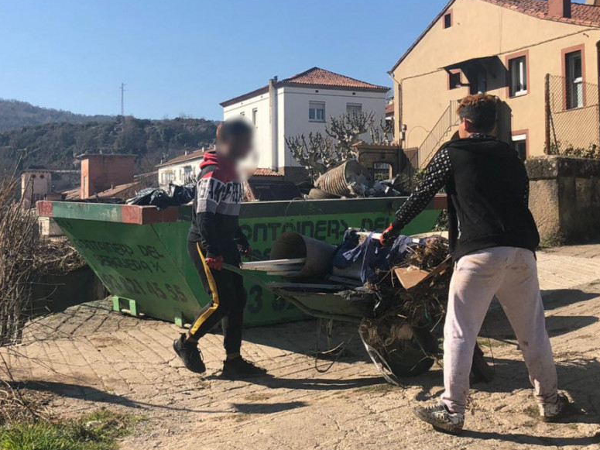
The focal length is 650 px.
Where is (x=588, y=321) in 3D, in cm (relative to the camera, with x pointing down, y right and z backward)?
(83, 247, -553)

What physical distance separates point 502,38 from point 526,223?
25.3 metres

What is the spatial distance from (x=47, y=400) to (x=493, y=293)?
119 inches

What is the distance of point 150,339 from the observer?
6.14 metres

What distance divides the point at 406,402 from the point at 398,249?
3.48 ft

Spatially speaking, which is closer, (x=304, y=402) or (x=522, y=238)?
(x=522, y=238)

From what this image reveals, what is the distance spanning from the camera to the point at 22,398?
3779 millimetres

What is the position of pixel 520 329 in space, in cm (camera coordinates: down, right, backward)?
(58, 122, -356)

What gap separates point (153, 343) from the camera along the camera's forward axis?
236 inches

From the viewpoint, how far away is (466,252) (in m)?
3.42

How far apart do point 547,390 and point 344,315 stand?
1442 millimetres

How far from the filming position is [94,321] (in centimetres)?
698

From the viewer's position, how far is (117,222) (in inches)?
236

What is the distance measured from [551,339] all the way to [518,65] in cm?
2308

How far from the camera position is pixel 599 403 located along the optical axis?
3.68 metres

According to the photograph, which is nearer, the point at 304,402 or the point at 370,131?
the point at 304,402

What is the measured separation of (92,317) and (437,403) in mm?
4758

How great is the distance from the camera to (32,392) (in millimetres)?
4363

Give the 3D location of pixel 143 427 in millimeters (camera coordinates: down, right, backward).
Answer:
(1219, -940, -3879)

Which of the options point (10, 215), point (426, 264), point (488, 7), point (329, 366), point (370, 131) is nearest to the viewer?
point (426, 264)

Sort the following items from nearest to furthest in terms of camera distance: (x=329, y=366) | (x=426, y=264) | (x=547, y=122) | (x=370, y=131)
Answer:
1. (x=426, y=264)
2. (x=329, y=366)
3. (x=547, y=122)
4. (x=370, y=131)

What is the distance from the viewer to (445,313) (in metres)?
4.39
